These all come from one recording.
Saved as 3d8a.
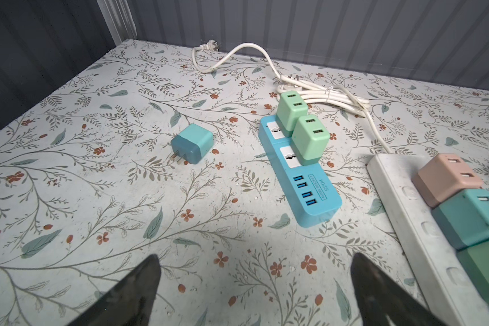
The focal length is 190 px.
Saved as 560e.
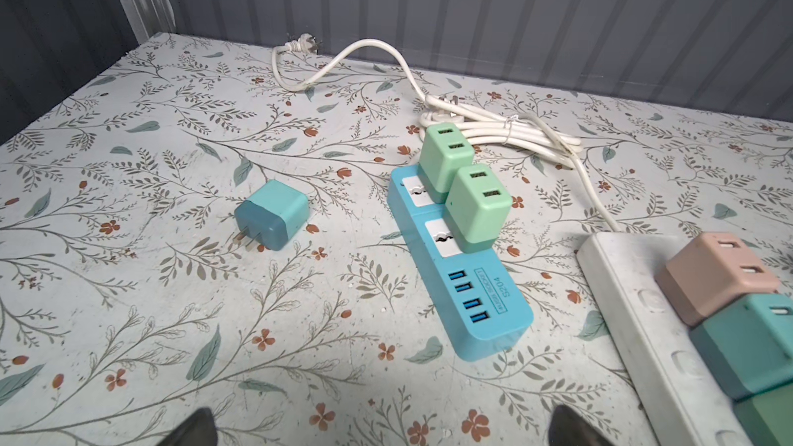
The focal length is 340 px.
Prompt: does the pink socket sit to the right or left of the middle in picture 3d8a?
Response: right

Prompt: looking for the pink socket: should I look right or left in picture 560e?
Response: right

